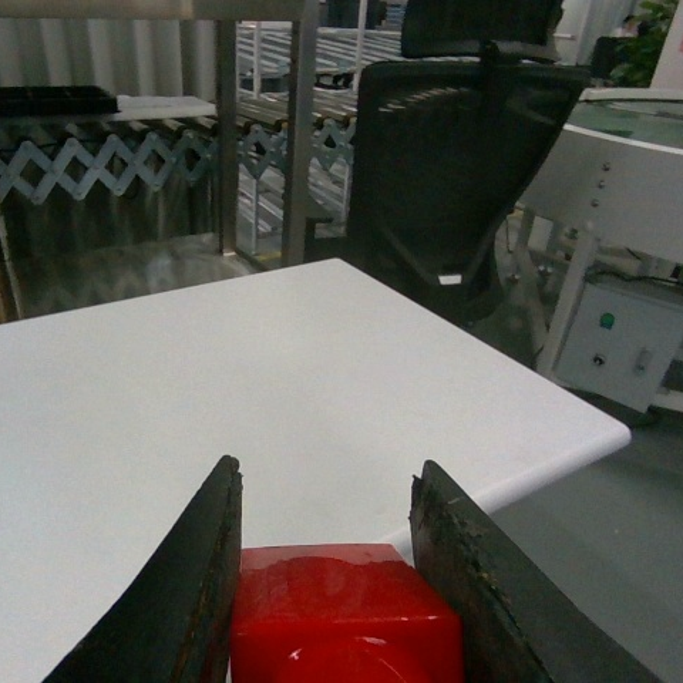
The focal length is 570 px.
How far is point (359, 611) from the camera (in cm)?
7.8
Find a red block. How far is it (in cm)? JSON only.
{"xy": [345, 619], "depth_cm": 7.6}
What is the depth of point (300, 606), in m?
0.079
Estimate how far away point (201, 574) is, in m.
0.070
